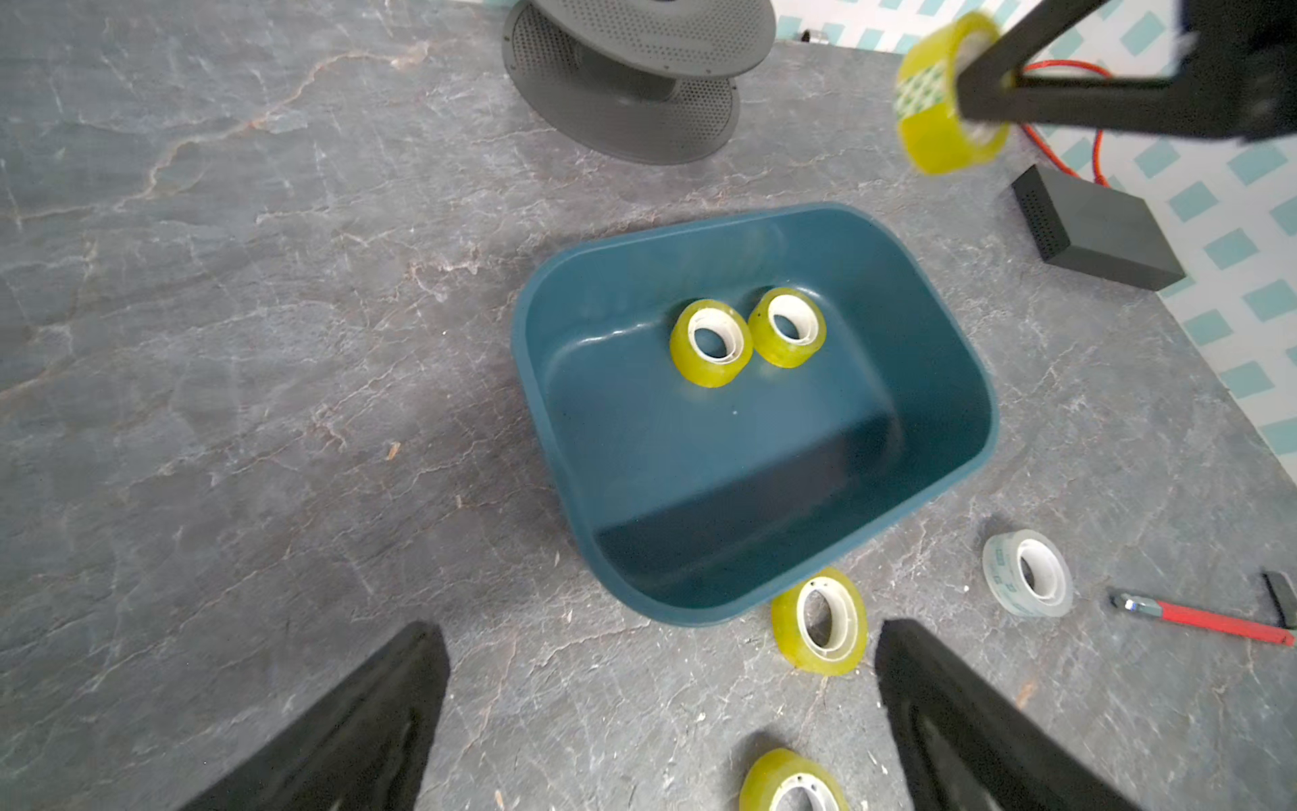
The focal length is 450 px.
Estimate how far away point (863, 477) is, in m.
0.281
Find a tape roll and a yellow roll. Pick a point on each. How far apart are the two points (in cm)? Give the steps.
Tape roll: pixel (1042, 598), depth ≈ 27.0 cm
Yellow roll: pixel (785, 302), depth ≈ 30.4 cm
Difference in the image plane ≈ 22.3 cm
Depth difference = 30.4 - 27.0 = 3.4 cm
Total distance = √(difference in the image plane² + depth difference²) = √(22.3² + 3.4²) = 22.6 cm
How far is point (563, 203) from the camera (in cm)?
30.7
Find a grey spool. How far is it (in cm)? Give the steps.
Pixel: (642, 116)
Opposite edges: (503, 53), (727, 139)
Span in the image = √((727 - 503)² + (139 - 53)²) = 240 px
Physical span ≈ 18.3 cm
Depth = focal length × physical span / span in the image = 450 × 18.3 / 240 = 34.3 cm
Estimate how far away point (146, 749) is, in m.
0.161
